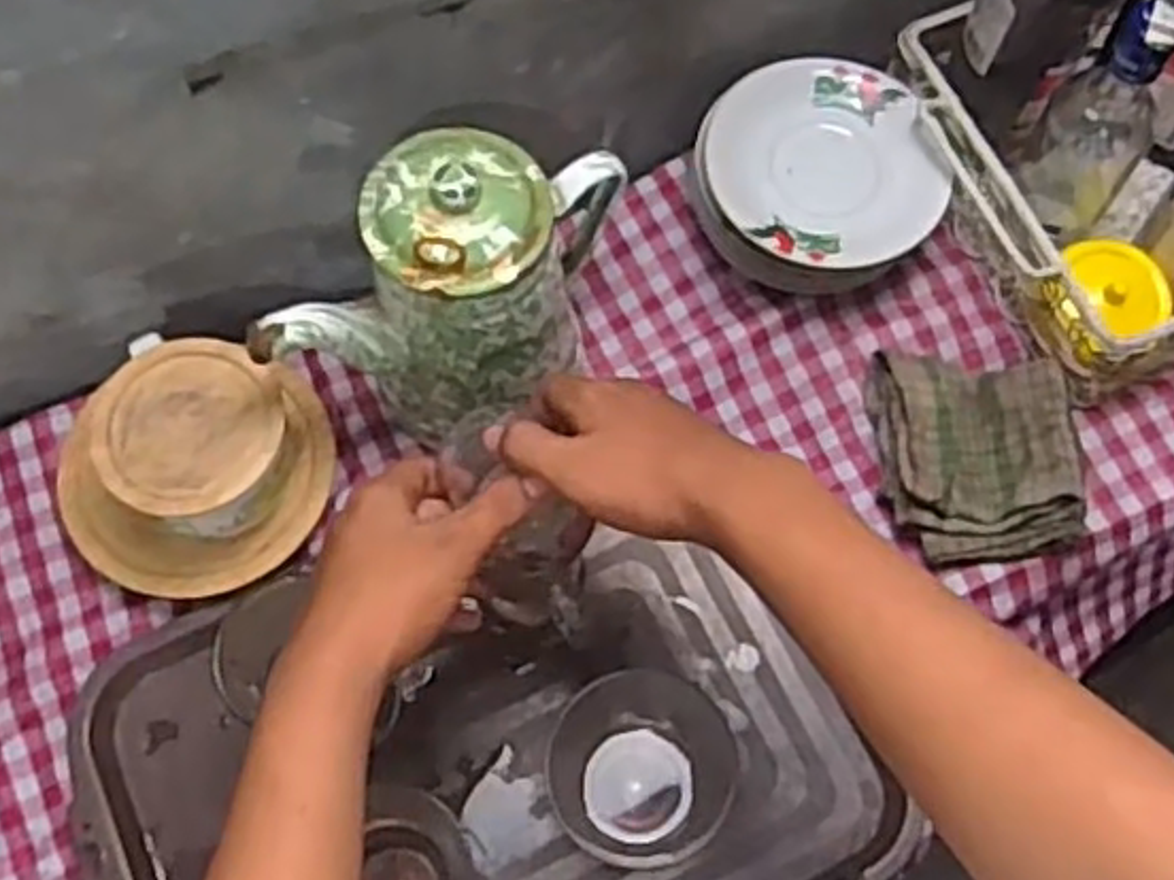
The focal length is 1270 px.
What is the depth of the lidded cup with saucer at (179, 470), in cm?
73.1
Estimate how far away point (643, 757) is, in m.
0.680
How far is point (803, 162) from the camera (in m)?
0.774
